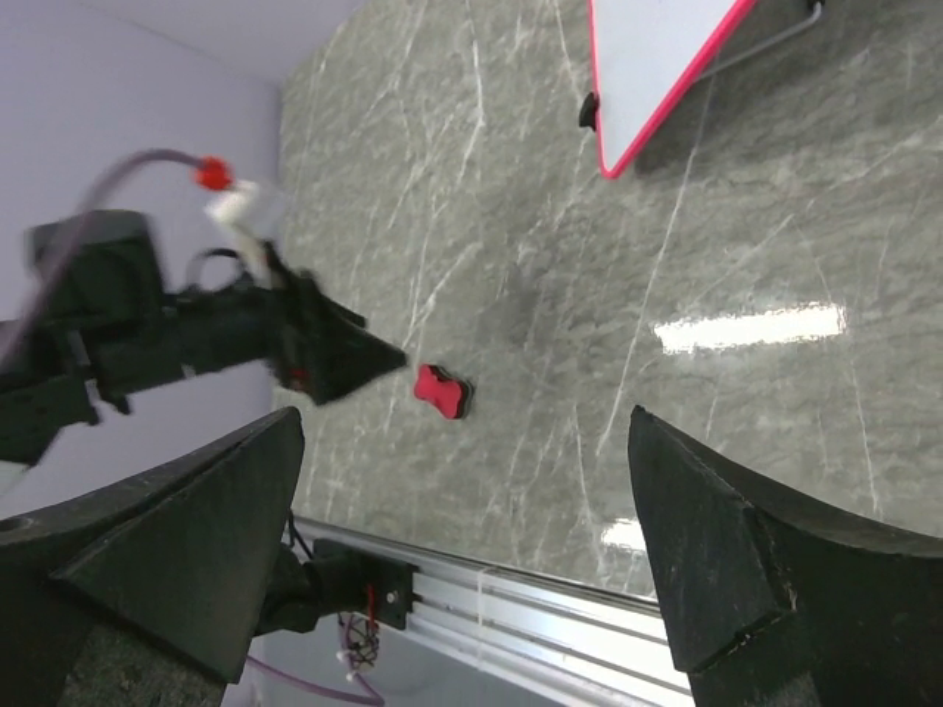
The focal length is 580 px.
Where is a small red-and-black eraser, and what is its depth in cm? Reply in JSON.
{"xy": [450, 394], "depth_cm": 57.1}
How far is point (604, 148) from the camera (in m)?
0.445
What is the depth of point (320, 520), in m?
0.767
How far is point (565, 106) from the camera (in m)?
0.519
